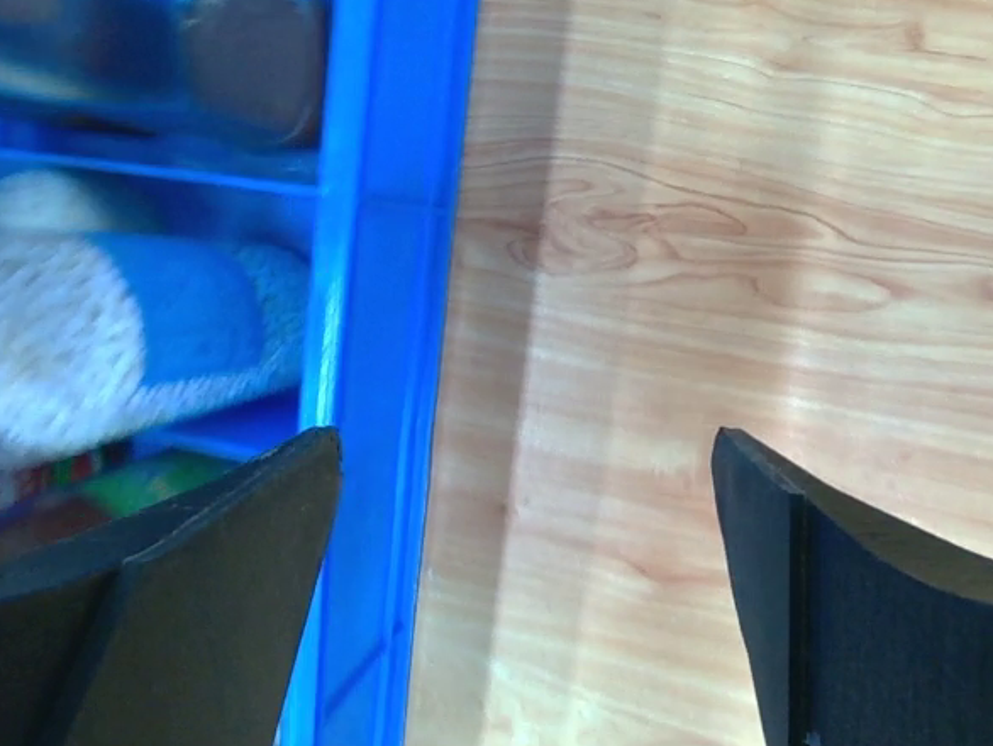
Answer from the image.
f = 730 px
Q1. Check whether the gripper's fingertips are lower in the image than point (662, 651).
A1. no

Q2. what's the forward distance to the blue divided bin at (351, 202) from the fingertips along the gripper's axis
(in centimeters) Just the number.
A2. 6.7

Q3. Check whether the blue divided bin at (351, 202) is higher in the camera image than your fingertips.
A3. yes

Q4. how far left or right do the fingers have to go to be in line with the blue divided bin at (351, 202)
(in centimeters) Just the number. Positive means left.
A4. +4.5

